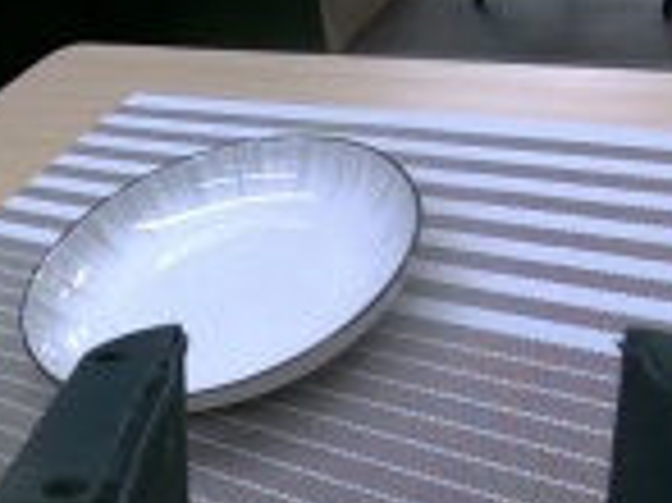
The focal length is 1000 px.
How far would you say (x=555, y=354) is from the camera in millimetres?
376

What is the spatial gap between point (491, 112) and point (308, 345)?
190 mm

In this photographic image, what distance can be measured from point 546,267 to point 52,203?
0.29 meters

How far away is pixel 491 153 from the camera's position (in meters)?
0.50

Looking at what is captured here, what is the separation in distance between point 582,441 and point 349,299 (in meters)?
0.12

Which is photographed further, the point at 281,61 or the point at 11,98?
the point at 11,98

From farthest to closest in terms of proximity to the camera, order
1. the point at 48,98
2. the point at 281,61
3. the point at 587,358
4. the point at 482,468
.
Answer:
the point at 48,98, the point at 281,61, the point at 587,358, the point at 482,468

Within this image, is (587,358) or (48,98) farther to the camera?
(48,98)

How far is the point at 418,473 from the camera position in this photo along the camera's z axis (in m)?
0.35

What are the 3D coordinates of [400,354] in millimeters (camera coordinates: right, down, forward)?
(25, 42, 397)

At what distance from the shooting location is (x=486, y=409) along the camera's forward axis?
36.2cm

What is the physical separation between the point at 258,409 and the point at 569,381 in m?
0.12

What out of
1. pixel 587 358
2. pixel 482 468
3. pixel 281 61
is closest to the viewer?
pixel 482 468

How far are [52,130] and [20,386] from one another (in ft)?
0.83

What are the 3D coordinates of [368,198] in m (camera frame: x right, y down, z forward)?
(0.014, -0.023, 0.460)

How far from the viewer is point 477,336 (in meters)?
0.39

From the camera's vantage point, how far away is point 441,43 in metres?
2.10

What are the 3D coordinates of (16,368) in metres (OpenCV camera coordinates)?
(-0.148, 0.054, 0.453)

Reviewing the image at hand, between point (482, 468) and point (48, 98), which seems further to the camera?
point (48, 98)

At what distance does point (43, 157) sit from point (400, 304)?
298mm

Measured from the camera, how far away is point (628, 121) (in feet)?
1.60

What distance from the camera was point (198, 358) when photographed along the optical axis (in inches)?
16.45

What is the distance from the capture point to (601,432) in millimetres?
341
